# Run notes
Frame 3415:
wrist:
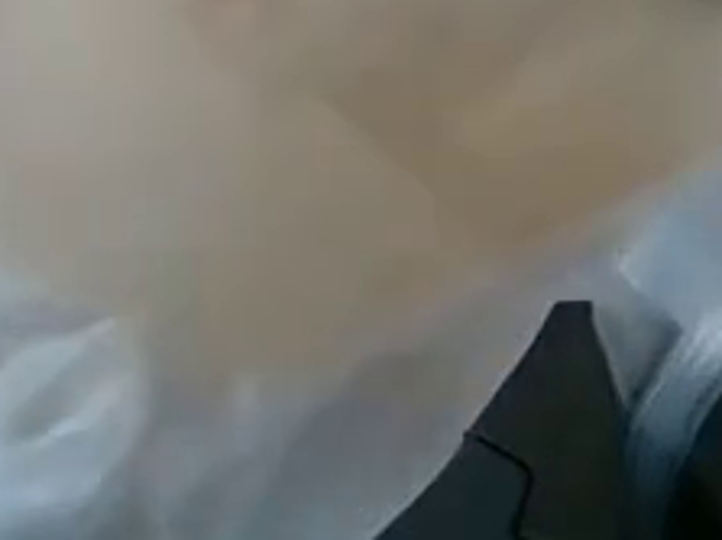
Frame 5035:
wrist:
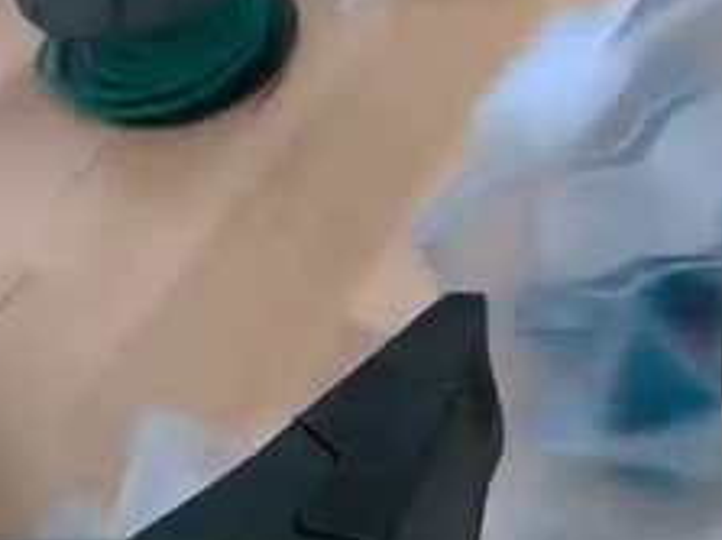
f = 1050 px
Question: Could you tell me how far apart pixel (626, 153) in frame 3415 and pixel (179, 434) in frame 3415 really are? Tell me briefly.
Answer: Straight line: 6.8 cm.

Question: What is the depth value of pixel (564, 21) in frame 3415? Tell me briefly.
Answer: It's about 13.9 cm away.

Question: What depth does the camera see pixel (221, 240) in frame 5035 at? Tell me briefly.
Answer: Close to 26.6 cm.

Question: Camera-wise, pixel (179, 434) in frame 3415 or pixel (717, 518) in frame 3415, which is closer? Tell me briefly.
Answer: That's pixel (717, 518) in frame 3415.

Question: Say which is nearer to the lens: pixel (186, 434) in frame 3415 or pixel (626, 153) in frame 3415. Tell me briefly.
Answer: Pixel (186, 434) in frame 3415 is nearer.

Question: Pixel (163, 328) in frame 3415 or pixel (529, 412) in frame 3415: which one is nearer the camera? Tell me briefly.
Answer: Pixel (529, 412) in frame 3415 is closest.

